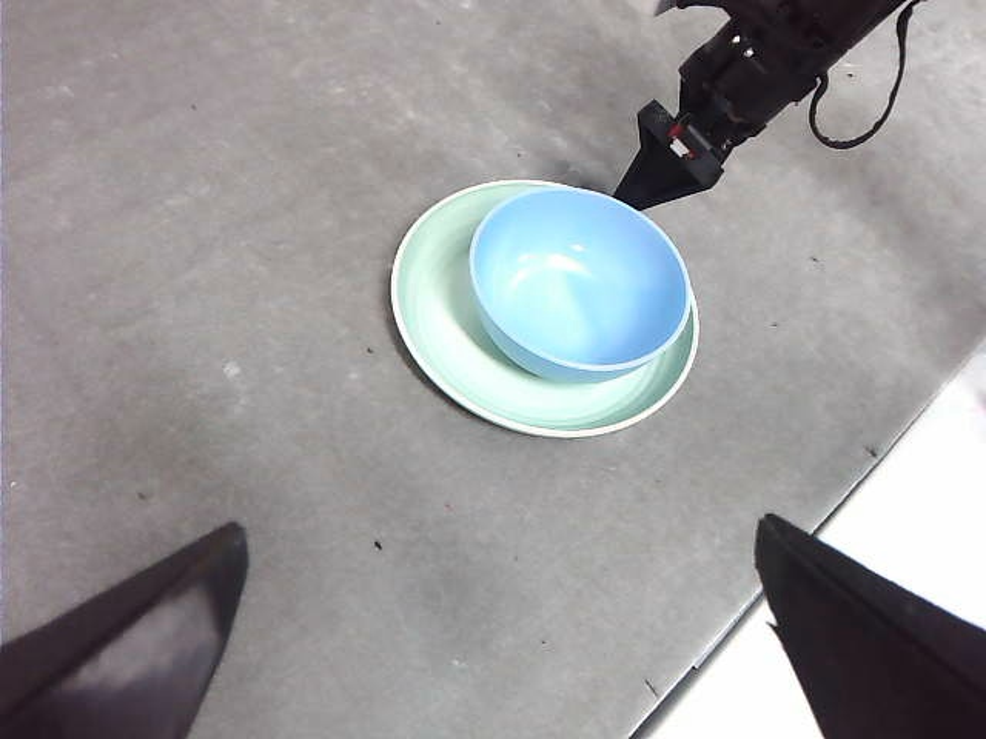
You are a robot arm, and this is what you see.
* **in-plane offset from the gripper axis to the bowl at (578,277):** 1.9 inches right, 1.4 inches down
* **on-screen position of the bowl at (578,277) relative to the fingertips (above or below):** above
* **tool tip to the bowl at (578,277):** 14.4 inches
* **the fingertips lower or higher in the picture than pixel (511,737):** higher
